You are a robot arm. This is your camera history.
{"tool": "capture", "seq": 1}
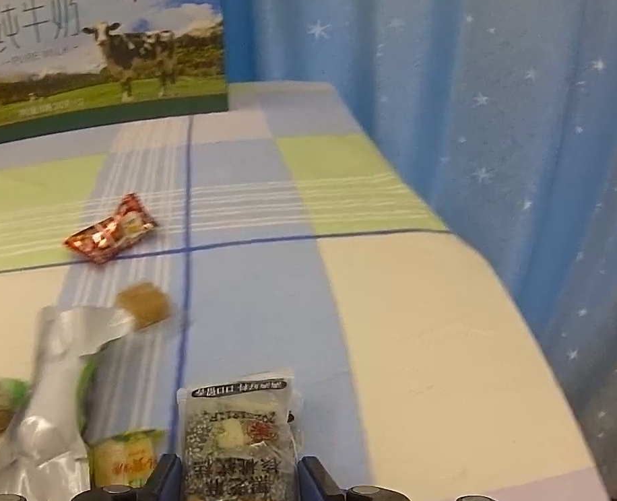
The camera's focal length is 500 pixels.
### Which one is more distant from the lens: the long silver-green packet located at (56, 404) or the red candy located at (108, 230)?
the red candy

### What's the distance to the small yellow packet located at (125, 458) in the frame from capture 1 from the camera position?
16.0cm

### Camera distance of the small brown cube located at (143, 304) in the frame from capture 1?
23.4cm

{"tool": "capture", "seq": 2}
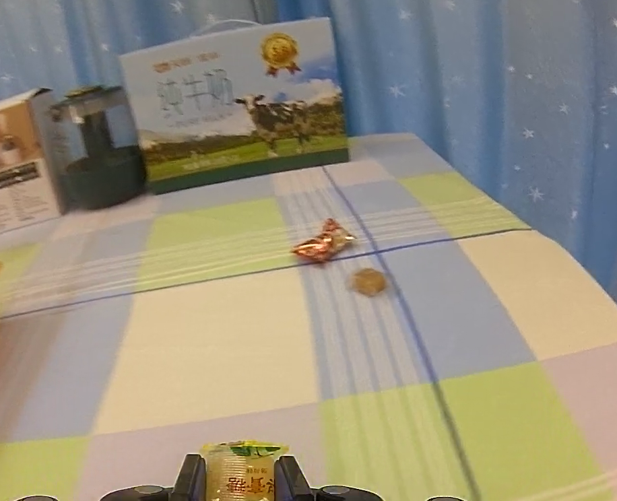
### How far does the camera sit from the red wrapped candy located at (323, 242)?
44.8cm

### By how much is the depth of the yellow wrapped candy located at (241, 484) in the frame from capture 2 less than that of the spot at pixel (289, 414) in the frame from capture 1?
2.7cm

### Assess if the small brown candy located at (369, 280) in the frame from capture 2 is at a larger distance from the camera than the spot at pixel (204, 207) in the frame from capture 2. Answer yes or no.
no

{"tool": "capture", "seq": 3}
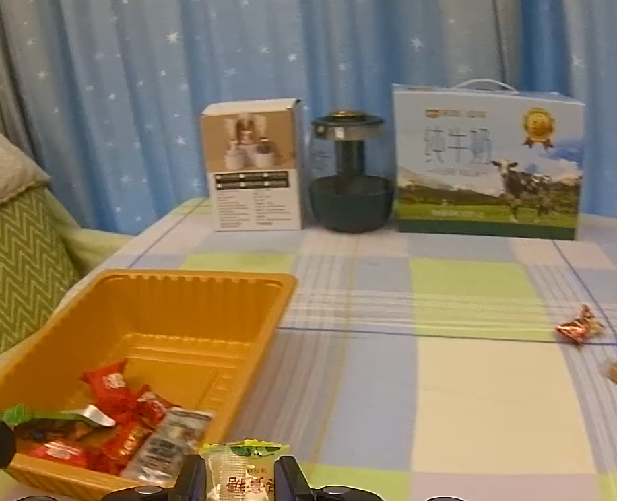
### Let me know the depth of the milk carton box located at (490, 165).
66.8cm

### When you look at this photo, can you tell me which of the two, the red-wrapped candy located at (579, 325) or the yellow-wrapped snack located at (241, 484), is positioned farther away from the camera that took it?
the red-wrapped candy

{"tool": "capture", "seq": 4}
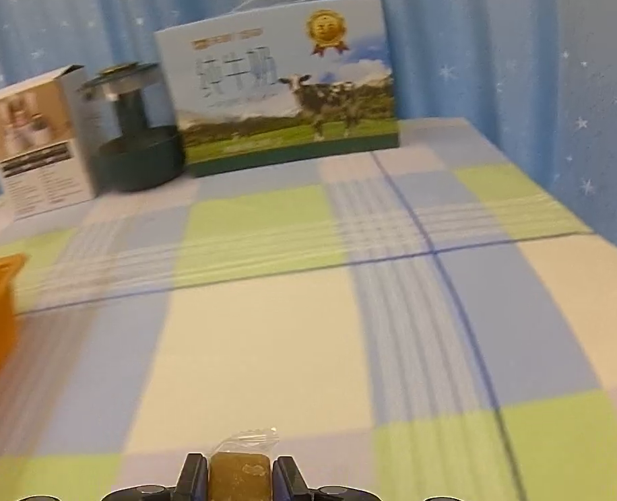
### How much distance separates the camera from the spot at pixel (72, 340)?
37.3cm

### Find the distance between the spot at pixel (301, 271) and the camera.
41.4cm

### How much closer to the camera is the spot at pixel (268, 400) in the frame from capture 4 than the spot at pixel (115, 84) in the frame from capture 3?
96.3cm

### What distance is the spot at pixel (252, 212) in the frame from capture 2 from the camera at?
56.6cm

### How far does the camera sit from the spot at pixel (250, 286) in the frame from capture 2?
42.6cm

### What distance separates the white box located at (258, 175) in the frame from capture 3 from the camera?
72.7cm

